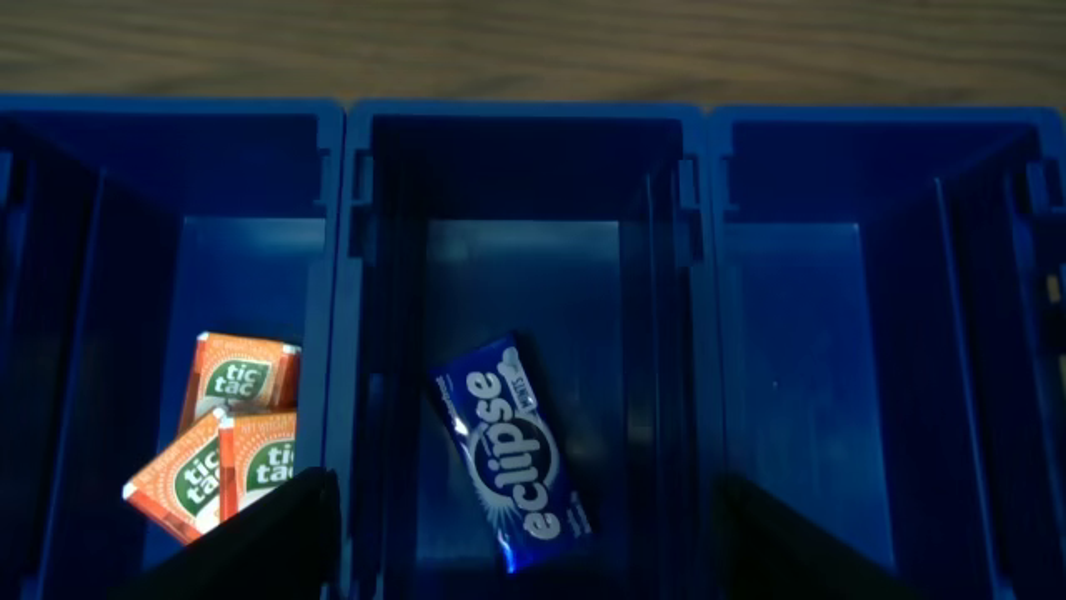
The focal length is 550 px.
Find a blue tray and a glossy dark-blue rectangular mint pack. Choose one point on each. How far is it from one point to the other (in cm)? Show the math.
Blue tray: pixel (172, 205), depth ≈ 20.7 cm
Glossy dark-blue rectangular mint pack: pixel (483, 389), depth ≈ 19.2 cm
Difference across the image ≈ 13.8 cm
Depth difference = 20.7 - 19.2 = 1.5 cm
Distance = √(difference across the image² + depth difference²) = √(13.8² + 1.5²) = 13.9 cm
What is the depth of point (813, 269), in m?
0.226
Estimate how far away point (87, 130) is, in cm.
15.8
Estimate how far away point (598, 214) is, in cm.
21.8
